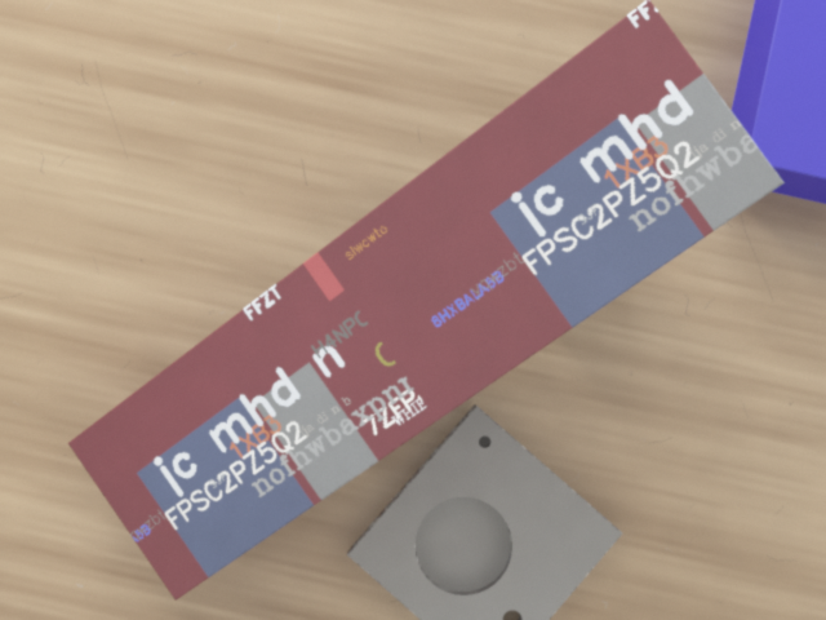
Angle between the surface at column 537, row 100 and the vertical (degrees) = 75 deg
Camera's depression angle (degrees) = 87 deg
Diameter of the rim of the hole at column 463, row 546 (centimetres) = 4 centimetres
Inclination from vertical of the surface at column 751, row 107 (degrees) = 0 deg
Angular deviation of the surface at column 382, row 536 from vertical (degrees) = 90 deg
